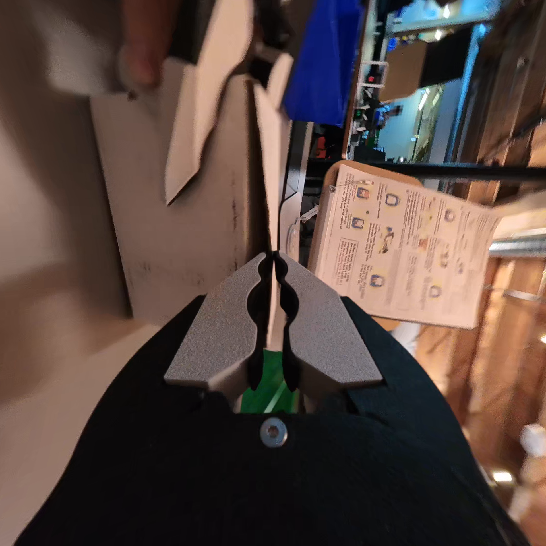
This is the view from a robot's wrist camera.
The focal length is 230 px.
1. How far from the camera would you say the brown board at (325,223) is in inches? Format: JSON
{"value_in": 17.8}
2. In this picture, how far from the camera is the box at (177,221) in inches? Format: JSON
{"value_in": 5.6}
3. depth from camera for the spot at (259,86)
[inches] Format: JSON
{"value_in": 4.5}
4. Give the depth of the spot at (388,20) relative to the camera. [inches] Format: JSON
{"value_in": 135.5}
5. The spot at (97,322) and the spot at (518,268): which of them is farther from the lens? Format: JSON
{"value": "spot at (518,268)"}
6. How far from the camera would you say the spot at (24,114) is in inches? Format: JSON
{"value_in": 4.5}
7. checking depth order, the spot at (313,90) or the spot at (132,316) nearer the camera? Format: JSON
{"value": "spot at (132,316)"}
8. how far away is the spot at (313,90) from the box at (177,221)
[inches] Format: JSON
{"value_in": 13.9}
